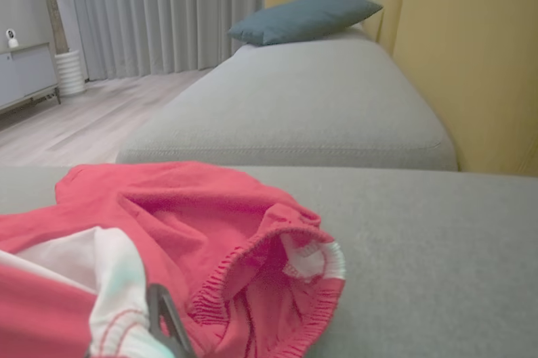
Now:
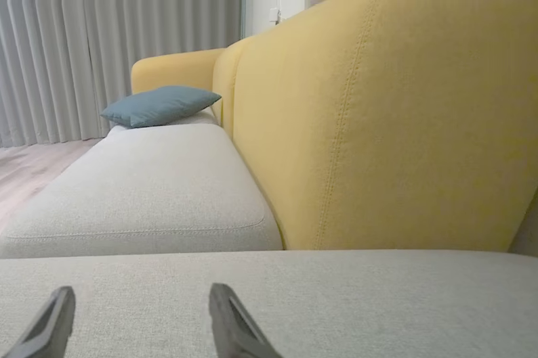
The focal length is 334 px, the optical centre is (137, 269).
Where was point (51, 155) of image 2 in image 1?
[164, 85]
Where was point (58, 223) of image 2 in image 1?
[182, 136]
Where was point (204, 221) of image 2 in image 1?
[361, 139]
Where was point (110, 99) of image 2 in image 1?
[235, 20]
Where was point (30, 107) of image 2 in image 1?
[147, 33]
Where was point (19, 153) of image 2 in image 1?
[132, 84]
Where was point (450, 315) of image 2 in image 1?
out of view
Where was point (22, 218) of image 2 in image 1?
[144, 131]
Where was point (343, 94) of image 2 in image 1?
out of view
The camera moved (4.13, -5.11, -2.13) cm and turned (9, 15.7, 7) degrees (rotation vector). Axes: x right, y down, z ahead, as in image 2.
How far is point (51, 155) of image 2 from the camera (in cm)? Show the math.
Same point in image 1: (164, 85)
Lens distortion: small
Corrected for the turn = (164, 85) rotated by (-9, -15.7, -7) degrees = (54, 149)
Shift in y = 149 − 155 = -6 px, too small to triangulate
Estimated depth ≈ 308.3 cm
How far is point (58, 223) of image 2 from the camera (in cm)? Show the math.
Same point in image 1: (182, 136)
Lens distortion: small
Corrected for the turn = (182, 136) rotated by (-9, -15.7, -7) degrees = (77, 194)
Shift in y = 194 − 223 = -29 px
Pixels from centre = 194 − 269 = -75 px
Depth = (focal length × move down − pixels from centre × move ahead) ÷ shift = (334 × (-5.11) − (-75) × (-2.13)) ÷ (-29) = (-1706.74 − 159.75) ÷ (-29) = -1866.49 ÷ (-29) = 64.4 cm
